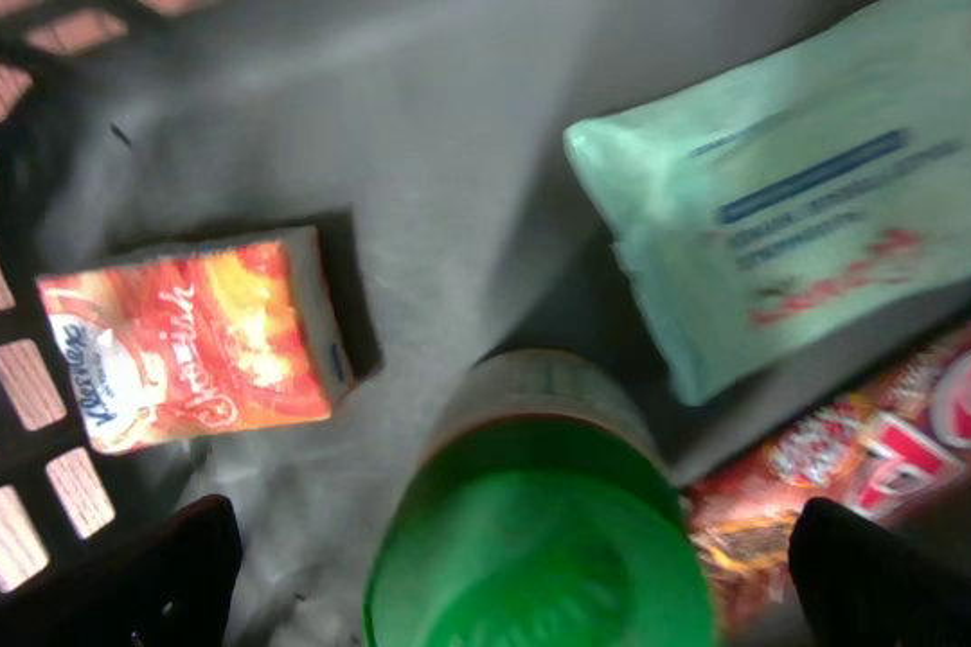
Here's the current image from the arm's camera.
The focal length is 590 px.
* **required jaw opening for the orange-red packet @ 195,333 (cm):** 5
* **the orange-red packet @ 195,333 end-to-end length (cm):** 7
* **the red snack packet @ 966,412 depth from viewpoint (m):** 0.16
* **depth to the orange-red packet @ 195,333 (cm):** 16
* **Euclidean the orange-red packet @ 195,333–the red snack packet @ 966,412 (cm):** 21
